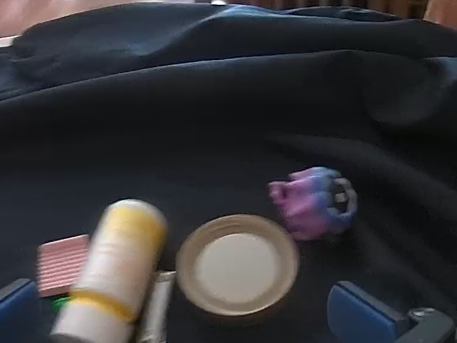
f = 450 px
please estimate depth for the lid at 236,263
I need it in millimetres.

288 millimetres

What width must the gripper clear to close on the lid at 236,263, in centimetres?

7.8 centimetres

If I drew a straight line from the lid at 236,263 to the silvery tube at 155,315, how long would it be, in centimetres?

6.3 centimetres

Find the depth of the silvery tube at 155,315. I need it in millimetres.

285 millimetres

